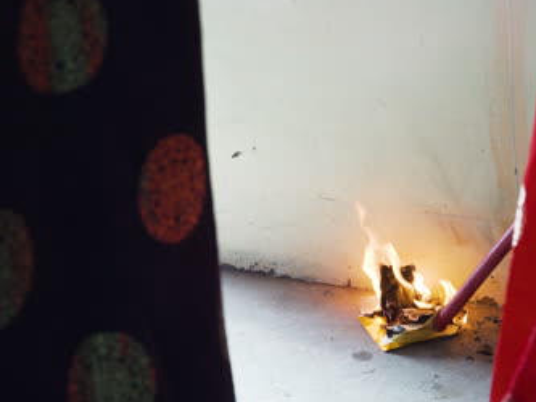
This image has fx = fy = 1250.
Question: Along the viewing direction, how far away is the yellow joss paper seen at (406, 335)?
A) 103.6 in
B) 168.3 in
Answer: A) 103.6 in

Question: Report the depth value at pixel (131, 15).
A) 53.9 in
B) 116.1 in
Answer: A) 53.9 in

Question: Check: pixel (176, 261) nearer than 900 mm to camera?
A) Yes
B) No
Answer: B) No

